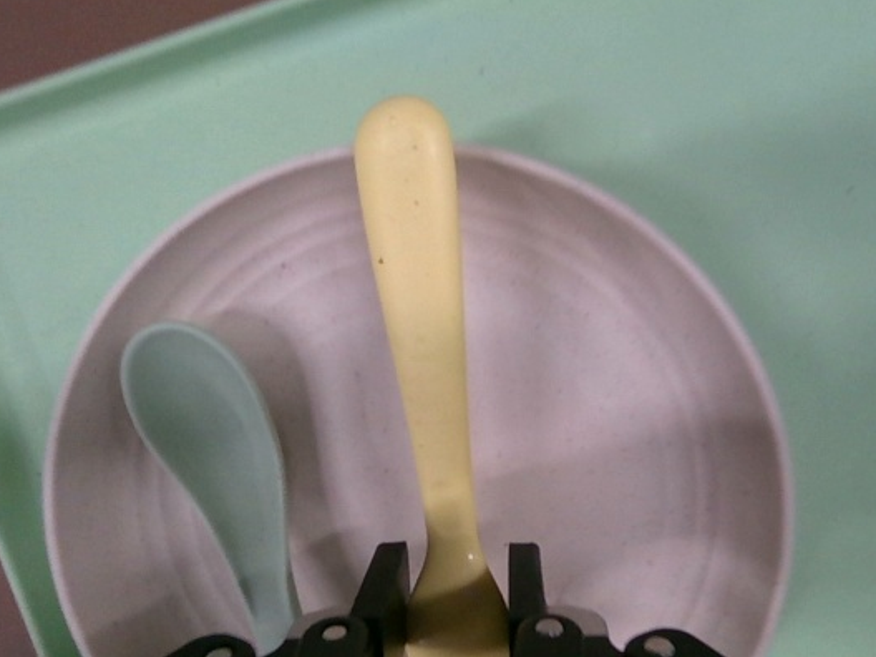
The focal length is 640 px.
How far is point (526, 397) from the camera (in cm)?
18.7
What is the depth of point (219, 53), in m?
0.178
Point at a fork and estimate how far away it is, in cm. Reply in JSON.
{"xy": [405, 158], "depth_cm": 11.6}
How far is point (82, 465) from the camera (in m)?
0.172
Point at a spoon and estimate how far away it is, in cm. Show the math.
Pixel: (191, 397)
Edges: (152, 326), (295, 588)
Size in pixels = sqrt((295 - 152)**2 + (588 - 326)**2) = 298 px
True size ~ 8.0 cm
Depth = focal length * true size / size in pixels = 640 * 8.0 / 298 = 17.2 cm
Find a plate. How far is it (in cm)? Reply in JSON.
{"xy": [626, 432], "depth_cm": 18.7}
